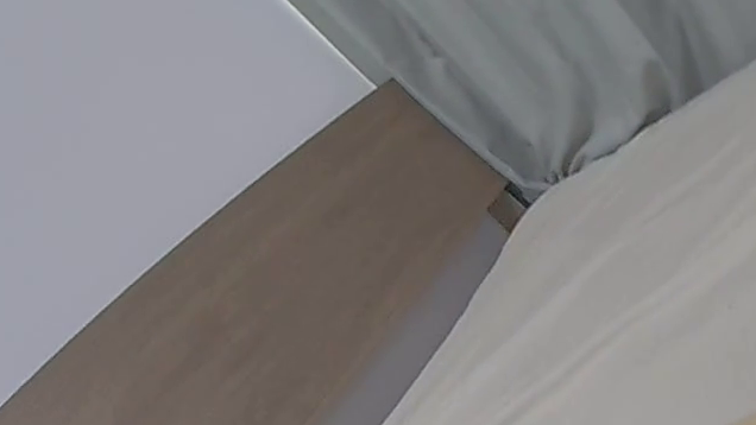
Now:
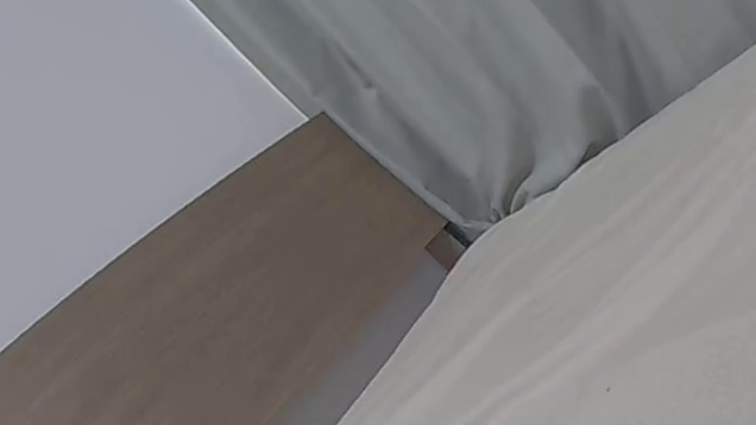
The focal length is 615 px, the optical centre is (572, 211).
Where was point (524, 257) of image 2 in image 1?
[600, 212]
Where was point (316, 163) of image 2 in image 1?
[391, 126]
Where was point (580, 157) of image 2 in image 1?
[639, 124]
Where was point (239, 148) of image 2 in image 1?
[315, 113]
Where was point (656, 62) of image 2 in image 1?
[712, 41]
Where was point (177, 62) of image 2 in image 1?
[252, 31]
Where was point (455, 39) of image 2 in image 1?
[525, 15]
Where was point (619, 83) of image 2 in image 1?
[677, 59]
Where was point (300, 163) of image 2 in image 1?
[376, 126]
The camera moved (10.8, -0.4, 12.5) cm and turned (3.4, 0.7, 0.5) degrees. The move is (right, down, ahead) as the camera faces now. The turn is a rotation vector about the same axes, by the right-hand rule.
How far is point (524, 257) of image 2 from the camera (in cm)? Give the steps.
Match in image 1: (600, 212)
Lens distortion: small
Corrected for the turn = (600, 212) rotated by (-3.4, -0.7, -0.5) degrees = (593, 248)
Disparity in x = 593 - 524 = 69 px
Pixels from centre = 593 - 572 = 21 px
Depth = (focal length * move right - pixels from centre * move ahead) / disparity = (615 * 10.8 - 21 * 12.5) / 69 = (6642 - 262.5) / 69 = 6379.5 / 69 = 92.5 cm
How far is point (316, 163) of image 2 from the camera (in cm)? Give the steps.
Match in image 1: (391, 126)
Lens distortion: too large to triangulate
Estimated depth ≈ 127.9 cm
